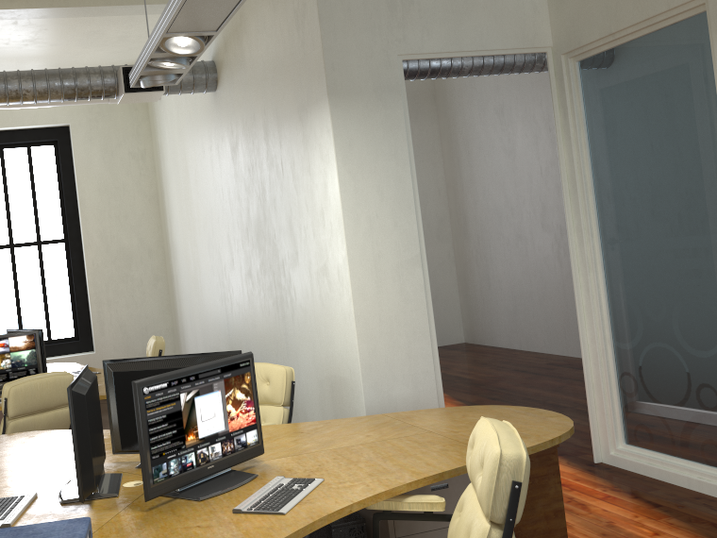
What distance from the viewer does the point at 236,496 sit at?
11.8 ft

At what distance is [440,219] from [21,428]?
8726 mm

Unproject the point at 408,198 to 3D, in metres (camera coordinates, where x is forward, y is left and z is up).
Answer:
(5.84, -0.34, 0.48)

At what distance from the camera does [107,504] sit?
3.62 meters

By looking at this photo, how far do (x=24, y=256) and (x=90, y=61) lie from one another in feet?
31.4

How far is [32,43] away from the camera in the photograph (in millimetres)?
8967

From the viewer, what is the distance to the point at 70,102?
10.5m

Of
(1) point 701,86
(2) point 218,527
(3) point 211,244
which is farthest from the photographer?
(3) point 211,244

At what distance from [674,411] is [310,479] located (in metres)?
3.04

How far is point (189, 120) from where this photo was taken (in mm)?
9552

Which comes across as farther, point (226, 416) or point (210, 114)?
point (210, 114)

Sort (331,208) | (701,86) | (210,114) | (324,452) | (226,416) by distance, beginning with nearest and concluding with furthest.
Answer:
1. (226,416)
2. (324,452)
3. (701,86)
4. (331,208)
5. (210,114)

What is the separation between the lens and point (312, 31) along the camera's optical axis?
5.74 metres

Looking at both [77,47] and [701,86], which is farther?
[77,47]

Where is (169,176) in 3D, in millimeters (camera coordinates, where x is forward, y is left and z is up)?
(11033, 2543, 1253)

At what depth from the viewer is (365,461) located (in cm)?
403

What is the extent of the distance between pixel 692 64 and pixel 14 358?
19.7ft

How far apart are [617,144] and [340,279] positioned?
6.81 feet

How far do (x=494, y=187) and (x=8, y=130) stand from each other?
23.2 ft

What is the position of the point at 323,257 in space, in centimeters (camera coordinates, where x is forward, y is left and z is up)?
(606, 26, 9)

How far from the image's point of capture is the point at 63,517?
3.46 m

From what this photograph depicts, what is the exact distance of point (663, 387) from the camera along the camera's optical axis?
588 cm

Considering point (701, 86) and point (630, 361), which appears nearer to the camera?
point (701, 86)
